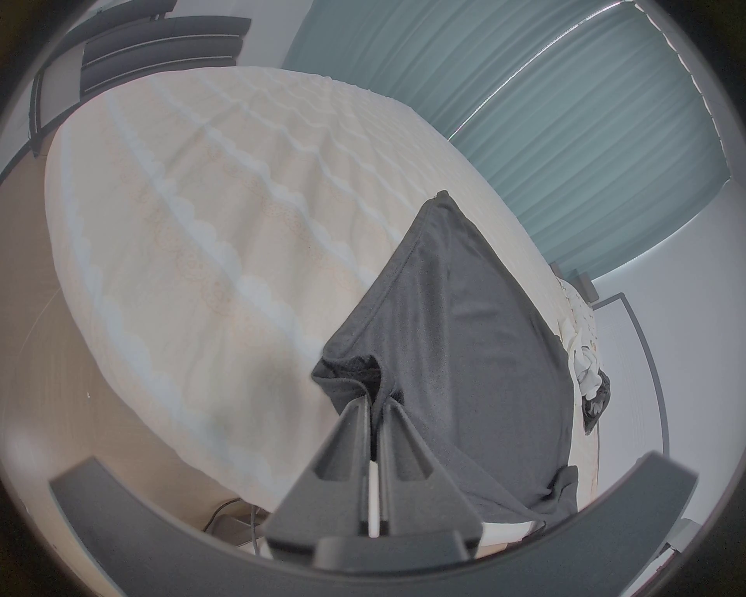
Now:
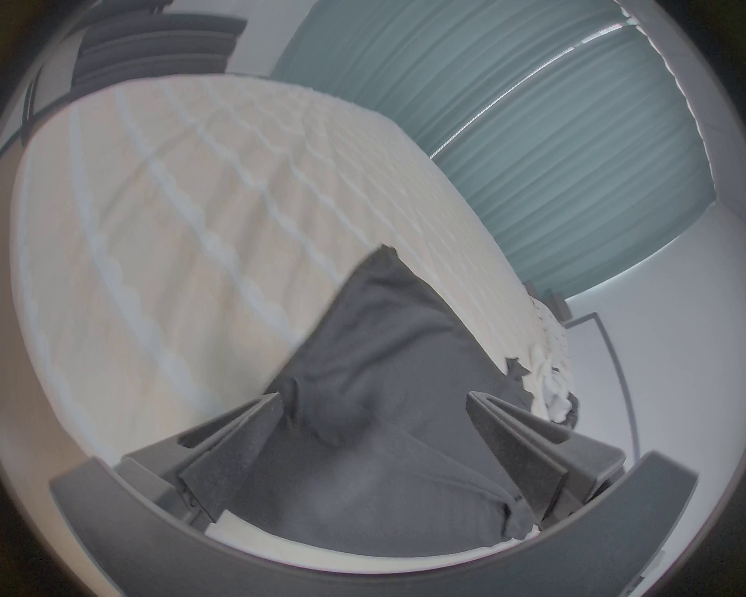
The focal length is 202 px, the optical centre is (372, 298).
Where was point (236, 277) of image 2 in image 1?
[305, 218]
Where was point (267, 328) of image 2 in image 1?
[336, 261]
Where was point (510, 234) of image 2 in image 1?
[532, 214]
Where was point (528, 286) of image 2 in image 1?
[554, 267]
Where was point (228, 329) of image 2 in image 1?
[302, 259]
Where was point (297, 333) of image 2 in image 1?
[363, 269]
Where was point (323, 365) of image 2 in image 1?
[389, 296]
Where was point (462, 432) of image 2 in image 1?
[509, 383]
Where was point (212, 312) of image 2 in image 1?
[286, 243]
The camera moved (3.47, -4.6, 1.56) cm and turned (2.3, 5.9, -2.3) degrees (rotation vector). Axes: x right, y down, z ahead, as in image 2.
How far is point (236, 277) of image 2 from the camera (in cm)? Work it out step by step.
Same point in image 1: (305, 218)
Lens distortion: too large to triangulate
Estimated depth ≈ 13.5 cm
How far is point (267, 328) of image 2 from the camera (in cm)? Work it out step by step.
Same point in image 1: (336, 261)
Lens distortion: too large to triangulate
Estimated depth ≈ 13.8 cm
